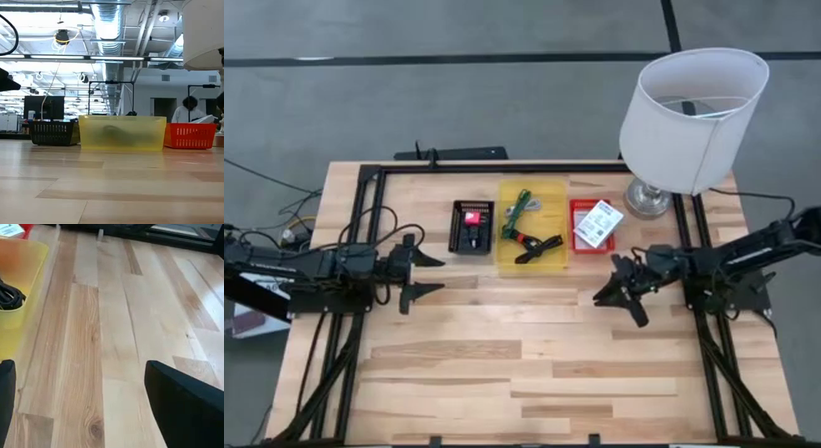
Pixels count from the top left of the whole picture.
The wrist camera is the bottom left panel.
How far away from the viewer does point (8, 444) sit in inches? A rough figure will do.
8
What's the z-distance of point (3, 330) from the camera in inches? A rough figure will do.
9
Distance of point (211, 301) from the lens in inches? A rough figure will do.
20
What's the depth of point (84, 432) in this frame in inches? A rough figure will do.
9
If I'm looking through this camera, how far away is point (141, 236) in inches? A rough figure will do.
28
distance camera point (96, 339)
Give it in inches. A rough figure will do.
13
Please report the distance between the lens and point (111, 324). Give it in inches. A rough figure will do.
15
